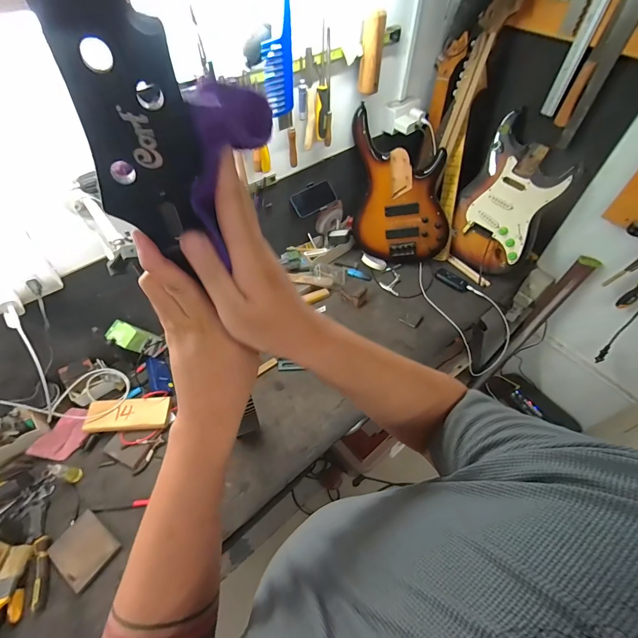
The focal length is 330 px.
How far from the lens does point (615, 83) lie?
79.3 cm

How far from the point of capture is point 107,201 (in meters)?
0.225

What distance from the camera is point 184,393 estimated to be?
1.013ft

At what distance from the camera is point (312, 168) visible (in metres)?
1.068

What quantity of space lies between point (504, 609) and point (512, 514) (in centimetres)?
6.0

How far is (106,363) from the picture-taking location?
0.964m

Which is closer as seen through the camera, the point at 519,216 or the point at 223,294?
the point at 223,294

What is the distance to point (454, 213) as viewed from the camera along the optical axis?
1.170m

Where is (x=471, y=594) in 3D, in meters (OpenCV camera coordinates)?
(0.095, 0.171, 0.207)

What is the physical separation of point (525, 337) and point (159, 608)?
4.695 ft

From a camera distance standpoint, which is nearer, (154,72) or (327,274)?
(154,72)

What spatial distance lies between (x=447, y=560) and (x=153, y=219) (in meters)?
0.324

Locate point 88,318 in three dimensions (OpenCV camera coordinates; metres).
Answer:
(-0.607, -0.002, 0.879)

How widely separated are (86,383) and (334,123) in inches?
40.16

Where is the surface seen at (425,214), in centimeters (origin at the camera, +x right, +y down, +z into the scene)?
(35.6, -34.8, 111.5)

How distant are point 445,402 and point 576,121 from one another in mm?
958

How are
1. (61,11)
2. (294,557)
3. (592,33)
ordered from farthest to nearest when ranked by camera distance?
(592,33) → (294,557) → (61,11)

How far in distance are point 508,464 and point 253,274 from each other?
25.6cm

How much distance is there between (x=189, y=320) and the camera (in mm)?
289

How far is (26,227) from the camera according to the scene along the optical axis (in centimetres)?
66.5

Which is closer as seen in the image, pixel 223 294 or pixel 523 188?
pixel 223 294

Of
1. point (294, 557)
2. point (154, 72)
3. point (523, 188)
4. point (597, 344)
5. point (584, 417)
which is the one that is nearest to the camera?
point (154, 72)

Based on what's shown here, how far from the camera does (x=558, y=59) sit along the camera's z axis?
0.847 m
